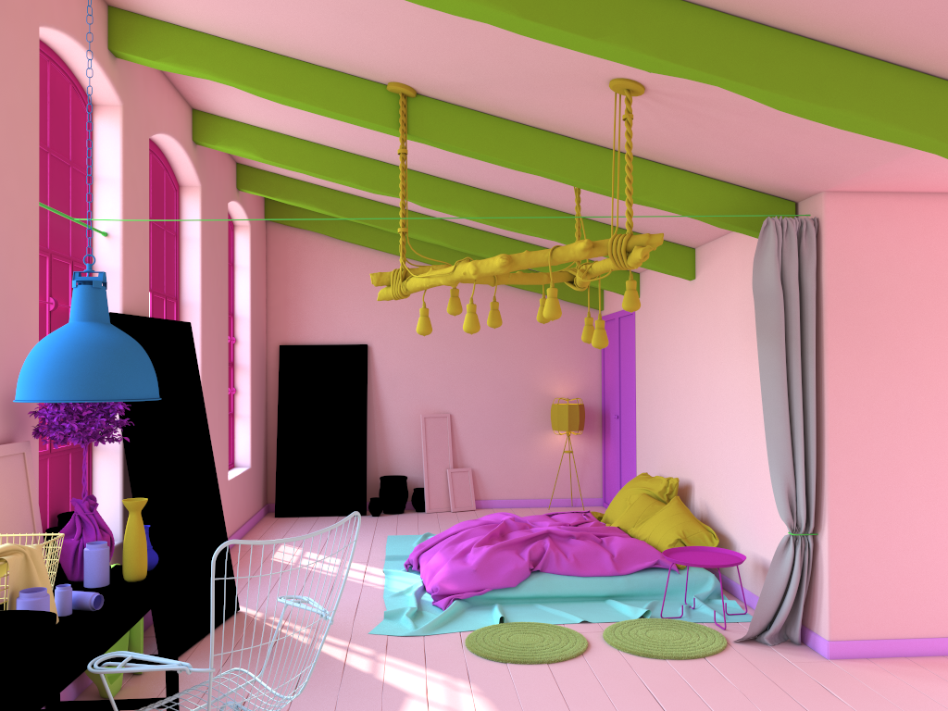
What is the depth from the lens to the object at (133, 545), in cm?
393.1
